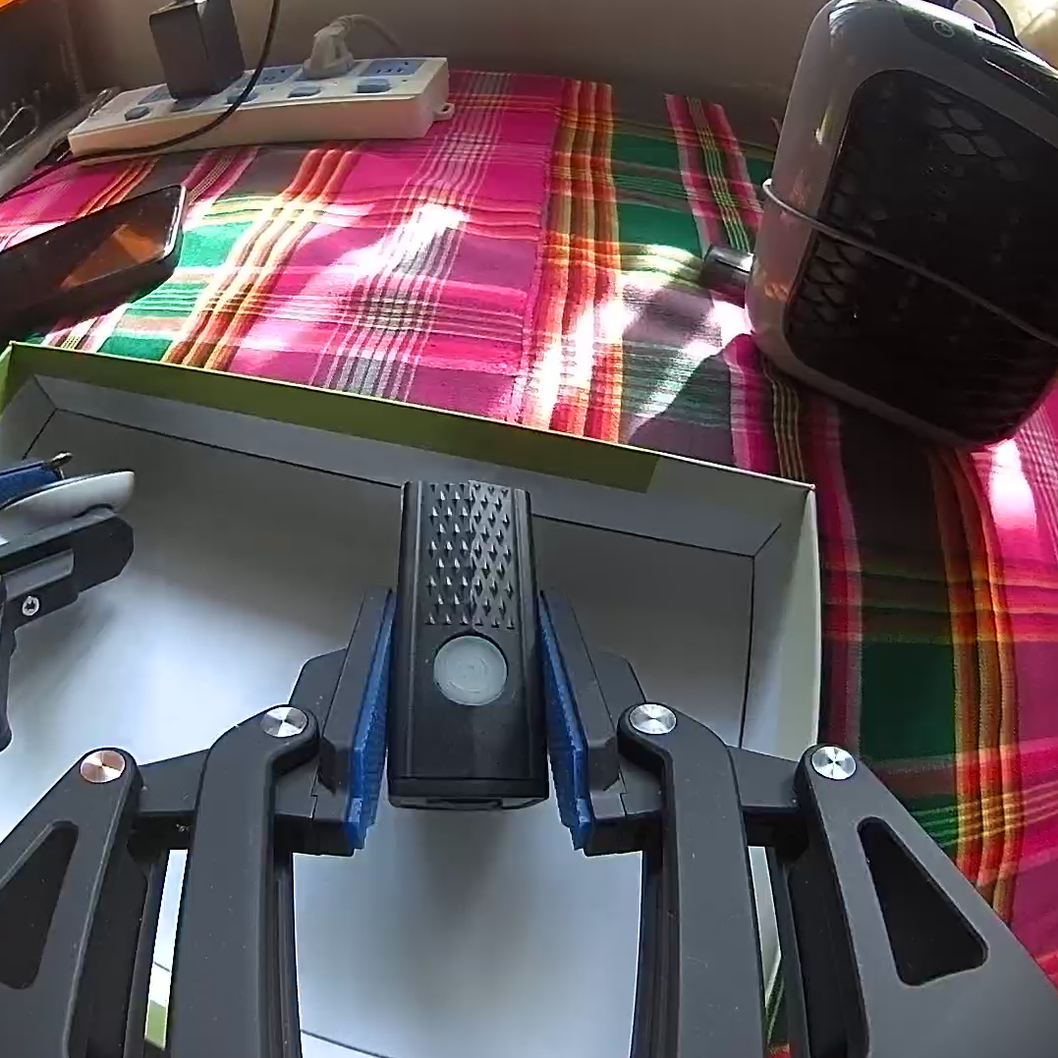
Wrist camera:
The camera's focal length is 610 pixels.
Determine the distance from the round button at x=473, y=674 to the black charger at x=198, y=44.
36.8cm.

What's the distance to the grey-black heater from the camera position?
11.2cm.

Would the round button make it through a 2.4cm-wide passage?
Yes.

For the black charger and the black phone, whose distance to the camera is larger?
The black charger.

